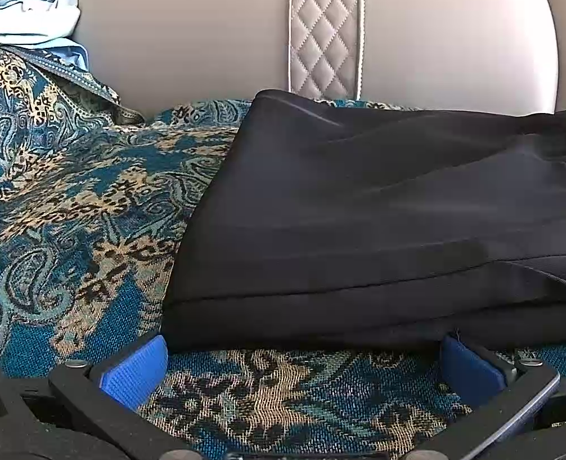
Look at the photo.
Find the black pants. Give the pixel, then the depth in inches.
(421, 221), 7.1 in
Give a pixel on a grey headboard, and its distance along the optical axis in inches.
(309, 24), 17.9 in
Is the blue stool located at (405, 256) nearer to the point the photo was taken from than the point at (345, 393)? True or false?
I don't see the blue stool anywhere in the frame.
